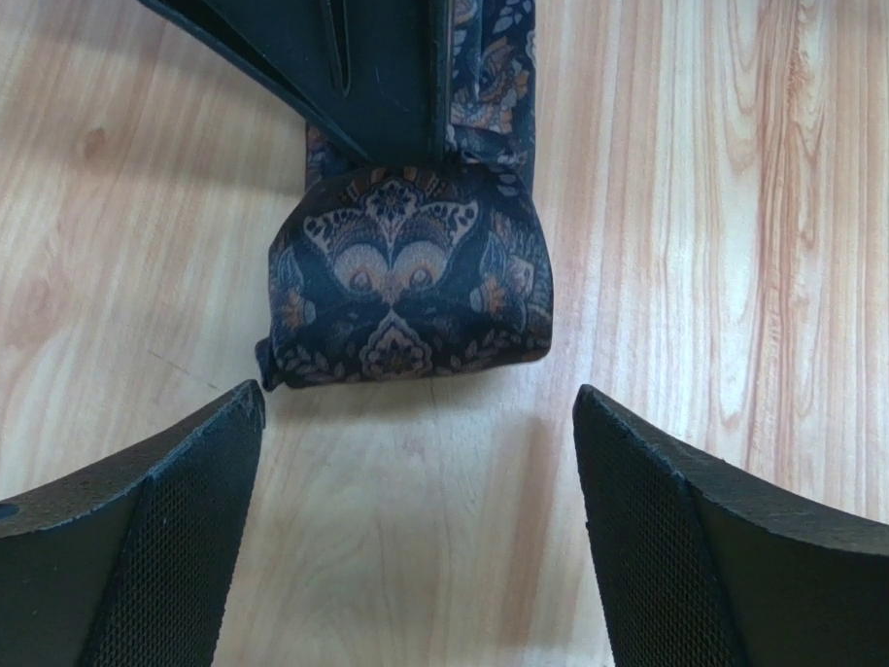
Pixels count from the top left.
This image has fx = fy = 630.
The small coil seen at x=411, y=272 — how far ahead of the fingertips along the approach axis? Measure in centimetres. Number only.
1.2

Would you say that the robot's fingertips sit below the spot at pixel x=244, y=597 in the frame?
no

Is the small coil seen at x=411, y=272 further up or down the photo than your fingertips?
up

